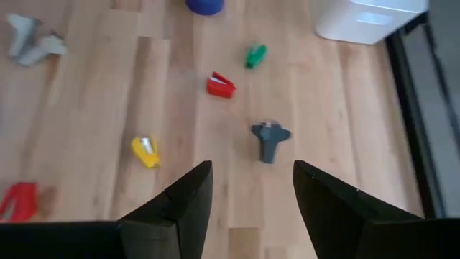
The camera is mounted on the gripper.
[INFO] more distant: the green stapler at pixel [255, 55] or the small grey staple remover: the green stapler
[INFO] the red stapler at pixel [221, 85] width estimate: 0.028 m
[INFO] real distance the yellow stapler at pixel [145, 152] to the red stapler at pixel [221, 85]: 0.127 m
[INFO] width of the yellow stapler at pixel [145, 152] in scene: 0.022 m
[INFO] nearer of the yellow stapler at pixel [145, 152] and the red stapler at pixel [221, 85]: the yellow stapler
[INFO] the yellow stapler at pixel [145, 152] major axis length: 0.039 m
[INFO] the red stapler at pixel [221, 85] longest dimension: 0.040 m
